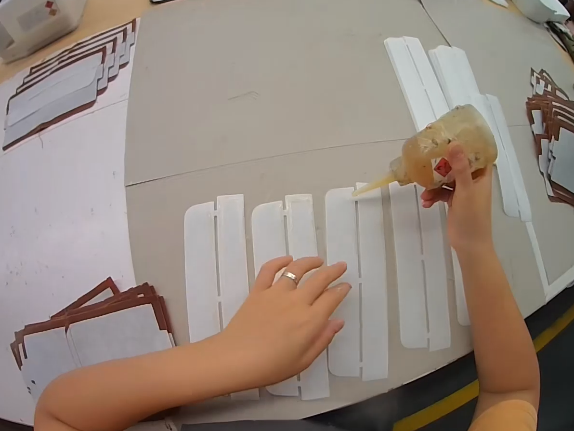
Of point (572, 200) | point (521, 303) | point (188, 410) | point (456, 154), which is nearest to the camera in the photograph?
point (456, 154)

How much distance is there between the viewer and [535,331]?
1096mm

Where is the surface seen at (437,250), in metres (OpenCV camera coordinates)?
(0.186, 0.043, 0.332)

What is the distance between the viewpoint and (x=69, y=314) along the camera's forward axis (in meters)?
0.270

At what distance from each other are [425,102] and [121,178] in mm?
434

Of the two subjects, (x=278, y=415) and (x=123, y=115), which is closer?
(x=278, y=415)

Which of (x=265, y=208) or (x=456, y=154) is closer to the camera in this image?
(x=456, y=154)

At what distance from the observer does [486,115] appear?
38.4 centimetres

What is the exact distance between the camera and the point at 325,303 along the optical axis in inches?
9.26

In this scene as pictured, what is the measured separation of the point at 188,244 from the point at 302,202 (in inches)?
5.37

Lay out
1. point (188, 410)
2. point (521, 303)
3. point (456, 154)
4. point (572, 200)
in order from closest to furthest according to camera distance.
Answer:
point (456, 154) → point (188, 410) → point (521, 303) → point (572, 200)

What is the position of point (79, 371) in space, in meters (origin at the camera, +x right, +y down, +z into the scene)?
(-0.180, 0.132, 0.182)

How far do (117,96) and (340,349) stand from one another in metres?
0.451

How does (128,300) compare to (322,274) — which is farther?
(128,300)

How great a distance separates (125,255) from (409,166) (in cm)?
32.6

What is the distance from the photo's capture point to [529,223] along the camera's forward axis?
356 millimetres

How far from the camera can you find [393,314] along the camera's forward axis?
308mm

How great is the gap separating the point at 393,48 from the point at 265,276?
404mm

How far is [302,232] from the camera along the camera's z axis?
1.071ft

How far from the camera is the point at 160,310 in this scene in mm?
289

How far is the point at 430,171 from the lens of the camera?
0.262 m

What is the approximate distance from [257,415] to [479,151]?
0.351m

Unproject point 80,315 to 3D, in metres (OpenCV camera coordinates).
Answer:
(-0.239, 0.113, 0.267)
